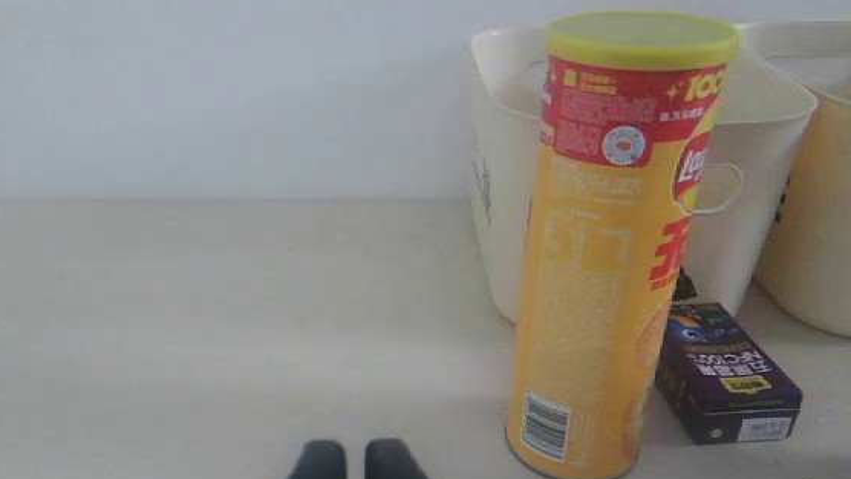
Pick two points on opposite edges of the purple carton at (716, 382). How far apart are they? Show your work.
Physical size: about 5.7 cm
Endpoints: (678, 419), (756, 346)
Apparent size = sqrt((756 - 678)^2 + (419 - 346)^2) = 107 px
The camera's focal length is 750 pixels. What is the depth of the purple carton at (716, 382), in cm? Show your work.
Distance from the camera = focal length * physical size / apparent size = 750 * 5.7 / 107 = 40.0 cm
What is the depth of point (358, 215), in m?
0.652
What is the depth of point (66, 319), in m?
0.515
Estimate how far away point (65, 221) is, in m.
0.656
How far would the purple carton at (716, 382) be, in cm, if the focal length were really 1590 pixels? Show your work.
Distance from the camera = focal length * physical size / apparent size = 1590 * 5.7 / 107 = 84.7 cm
